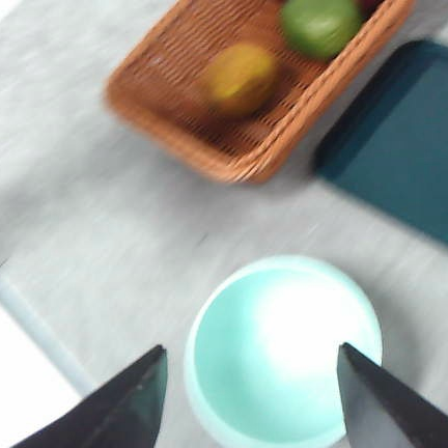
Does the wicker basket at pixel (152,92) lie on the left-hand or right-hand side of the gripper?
left
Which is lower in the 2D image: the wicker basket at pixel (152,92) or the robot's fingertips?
the robot's fingertips
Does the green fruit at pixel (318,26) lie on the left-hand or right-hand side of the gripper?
right
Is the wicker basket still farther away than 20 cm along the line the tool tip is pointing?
yep
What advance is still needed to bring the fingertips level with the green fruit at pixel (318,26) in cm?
31.7 cm
